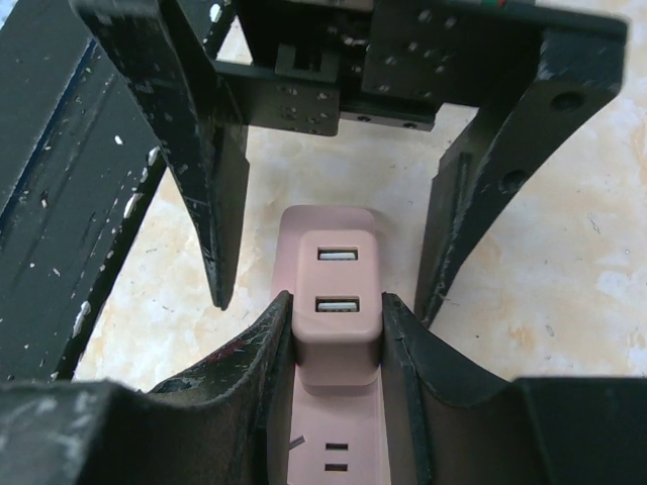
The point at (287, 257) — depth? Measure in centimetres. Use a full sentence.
Measured from the camera, the point at (287, 257) is 20cm away.
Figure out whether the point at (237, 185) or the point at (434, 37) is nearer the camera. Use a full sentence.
From the camera's viewpoint, the closer of the point at (434, 37) and the point at (237, 185) is the point at (434, 37).
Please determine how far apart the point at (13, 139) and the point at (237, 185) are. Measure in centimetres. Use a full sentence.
The vector from the point at (13, 139) to the point at (237, 185) has a length of 16cm.
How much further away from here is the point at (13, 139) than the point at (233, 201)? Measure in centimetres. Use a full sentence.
The point at (13, 139) sits deeper in the scene than the point at (233, 201), by 8cm.
